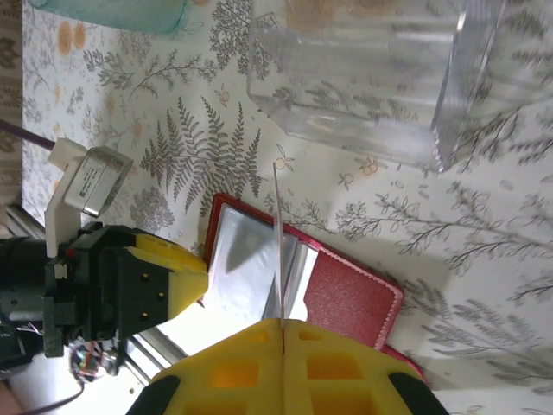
- the spot at <306, 185> depth value (centimetres): 22.4
- lens-to-spot at <130, 193> distance (centimetres): 35.5
- camera depth of the spot at <491, 339> (centimetres): 16.7
- the spot at <377, 264> distance to camera (centimetres): 20.0
